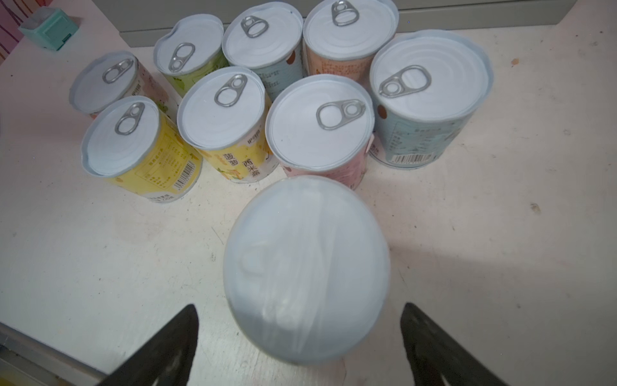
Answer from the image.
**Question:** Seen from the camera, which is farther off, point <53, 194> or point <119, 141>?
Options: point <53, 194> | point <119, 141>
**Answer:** point <53, 194>

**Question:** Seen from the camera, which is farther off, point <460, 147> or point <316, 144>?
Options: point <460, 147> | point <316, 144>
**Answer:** point <460, 147>

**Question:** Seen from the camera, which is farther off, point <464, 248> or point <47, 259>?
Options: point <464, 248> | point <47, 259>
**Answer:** point <47, 259>

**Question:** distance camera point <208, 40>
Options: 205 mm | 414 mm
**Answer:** 205 mm

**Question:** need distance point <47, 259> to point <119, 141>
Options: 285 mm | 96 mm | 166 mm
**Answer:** 166 mm

